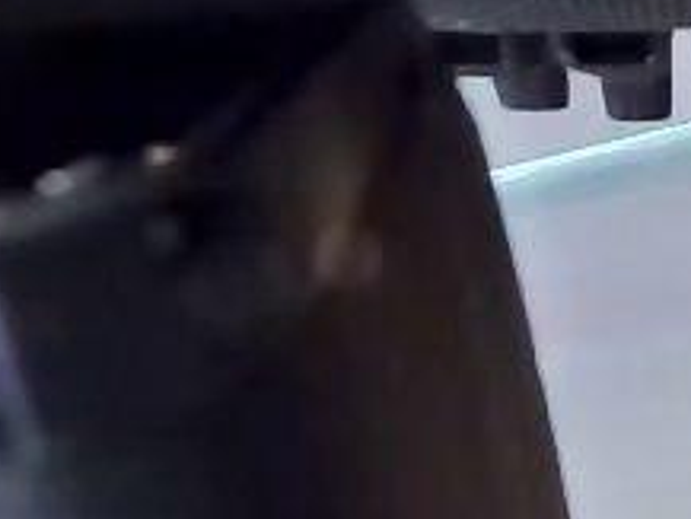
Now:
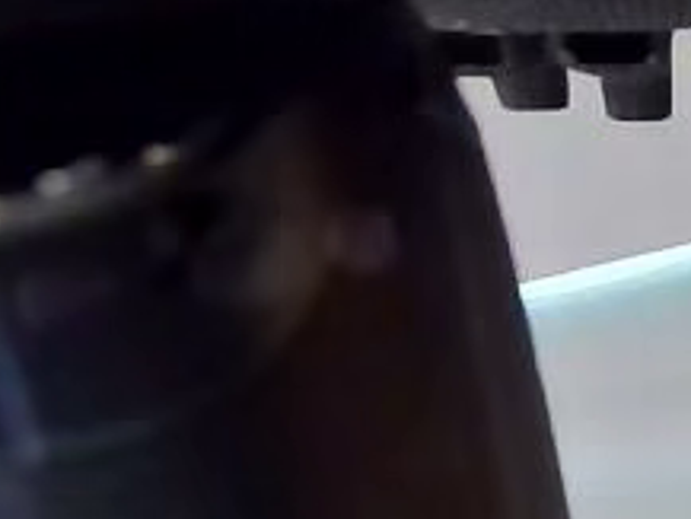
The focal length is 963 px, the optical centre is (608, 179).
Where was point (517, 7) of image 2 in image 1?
on the gripper
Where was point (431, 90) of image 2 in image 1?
on the gripper
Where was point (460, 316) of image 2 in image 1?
on the gripper
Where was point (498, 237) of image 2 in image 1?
on the gripper
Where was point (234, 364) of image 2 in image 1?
on the gripper
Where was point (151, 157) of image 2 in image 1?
on the gripper
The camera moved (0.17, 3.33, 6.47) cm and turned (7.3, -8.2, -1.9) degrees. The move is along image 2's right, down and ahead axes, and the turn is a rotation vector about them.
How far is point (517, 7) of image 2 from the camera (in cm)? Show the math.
In image 1: it moves with the camera, so can't triangulate
Depth by eye: about 8.2 cm
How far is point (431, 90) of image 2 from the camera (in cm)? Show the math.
In image 1: it moves with the camera, so can't triangulate
Depth by eye: about 7.1 cm
